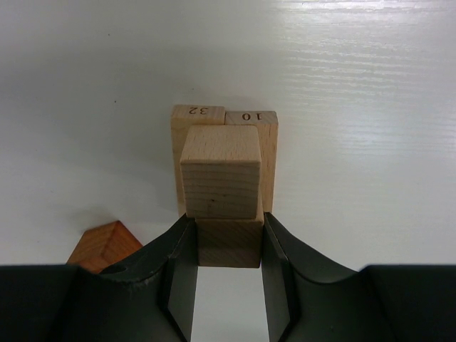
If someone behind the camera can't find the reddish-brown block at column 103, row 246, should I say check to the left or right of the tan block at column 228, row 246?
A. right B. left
B.
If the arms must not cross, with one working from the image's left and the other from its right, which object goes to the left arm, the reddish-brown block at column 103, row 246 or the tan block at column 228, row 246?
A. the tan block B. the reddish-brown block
B.
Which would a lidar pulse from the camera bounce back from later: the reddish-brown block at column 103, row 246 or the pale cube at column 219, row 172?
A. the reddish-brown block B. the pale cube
A.
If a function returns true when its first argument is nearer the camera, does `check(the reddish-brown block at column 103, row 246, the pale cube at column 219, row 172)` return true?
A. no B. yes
A.
